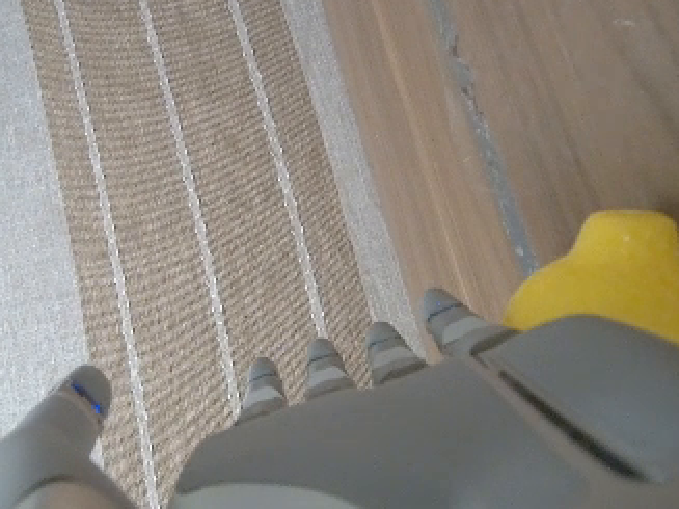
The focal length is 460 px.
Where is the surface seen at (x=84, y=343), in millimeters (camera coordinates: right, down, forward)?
(-281, 90, 456)

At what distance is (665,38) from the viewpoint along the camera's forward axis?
15.6 cm

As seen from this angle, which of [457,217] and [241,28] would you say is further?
[241,28]

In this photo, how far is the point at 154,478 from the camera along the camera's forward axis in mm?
434

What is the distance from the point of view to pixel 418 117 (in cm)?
35.5

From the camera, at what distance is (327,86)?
539 mm

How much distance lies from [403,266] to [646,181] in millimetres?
313

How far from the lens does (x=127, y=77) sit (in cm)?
52.4

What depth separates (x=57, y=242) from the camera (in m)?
0.477

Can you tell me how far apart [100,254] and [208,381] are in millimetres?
183

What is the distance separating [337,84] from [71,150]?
0.317 metres

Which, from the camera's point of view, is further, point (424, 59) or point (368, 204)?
point (368, 204)

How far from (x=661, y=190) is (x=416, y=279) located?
28.5 centimetres

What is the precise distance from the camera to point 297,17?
0.554 metres

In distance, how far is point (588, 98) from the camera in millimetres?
189

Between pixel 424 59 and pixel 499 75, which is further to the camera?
pixel 424 59

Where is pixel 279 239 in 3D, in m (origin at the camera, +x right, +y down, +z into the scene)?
(-0.067, -0.014, 0.498)
